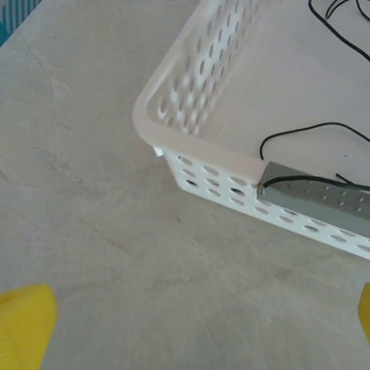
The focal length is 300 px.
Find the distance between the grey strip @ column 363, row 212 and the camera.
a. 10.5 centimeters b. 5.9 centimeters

a.

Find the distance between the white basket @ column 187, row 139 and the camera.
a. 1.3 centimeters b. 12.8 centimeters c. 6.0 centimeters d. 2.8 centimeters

b.

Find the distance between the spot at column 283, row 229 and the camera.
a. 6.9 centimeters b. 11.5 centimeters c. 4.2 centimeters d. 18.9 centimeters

d.

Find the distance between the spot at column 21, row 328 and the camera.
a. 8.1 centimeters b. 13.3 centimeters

a.

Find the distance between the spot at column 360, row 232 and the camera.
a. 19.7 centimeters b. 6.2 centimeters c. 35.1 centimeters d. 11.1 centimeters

d.

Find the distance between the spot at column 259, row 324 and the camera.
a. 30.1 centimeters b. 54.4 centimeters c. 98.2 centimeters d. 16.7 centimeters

d.

